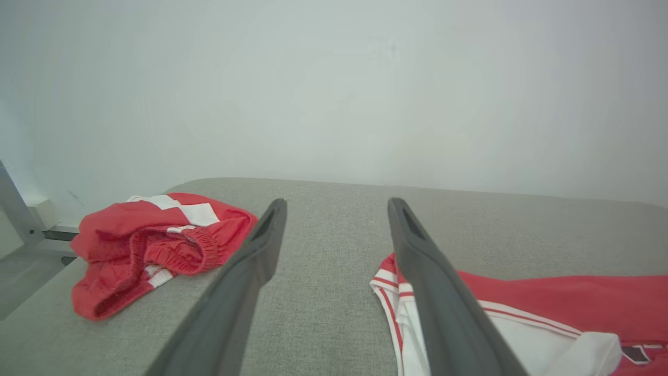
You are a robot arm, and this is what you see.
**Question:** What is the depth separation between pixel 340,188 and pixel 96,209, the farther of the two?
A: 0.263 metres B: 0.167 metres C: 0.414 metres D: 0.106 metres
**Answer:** A

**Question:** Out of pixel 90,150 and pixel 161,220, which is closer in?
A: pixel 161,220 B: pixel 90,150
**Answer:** A

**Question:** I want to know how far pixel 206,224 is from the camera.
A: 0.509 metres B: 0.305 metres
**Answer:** B

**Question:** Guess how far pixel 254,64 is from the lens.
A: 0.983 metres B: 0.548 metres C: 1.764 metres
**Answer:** B

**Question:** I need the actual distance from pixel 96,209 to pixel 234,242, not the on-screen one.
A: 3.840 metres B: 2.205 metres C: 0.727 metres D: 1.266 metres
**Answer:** C

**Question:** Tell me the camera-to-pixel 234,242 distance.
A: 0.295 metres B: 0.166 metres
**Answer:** A

